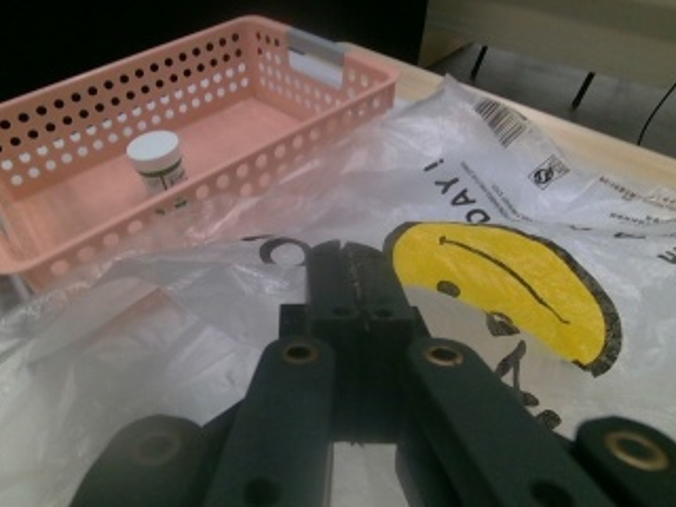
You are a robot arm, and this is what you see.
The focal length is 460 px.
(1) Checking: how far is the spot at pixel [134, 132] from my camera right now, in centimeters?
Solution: 42.8cm
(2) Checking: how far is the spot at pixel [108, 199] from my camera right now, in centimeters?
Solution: 38.7cm
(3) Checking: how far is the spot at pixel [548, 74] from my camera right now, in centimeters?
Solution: 189.1cm
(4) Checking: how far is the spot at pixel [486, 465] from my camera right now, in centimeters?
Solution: 5.0cm
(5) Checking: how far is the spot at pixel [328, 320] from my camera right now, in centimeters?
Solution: 8.0cm
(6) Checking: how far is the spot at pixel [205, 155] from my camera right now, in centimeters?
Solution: 42.7cm
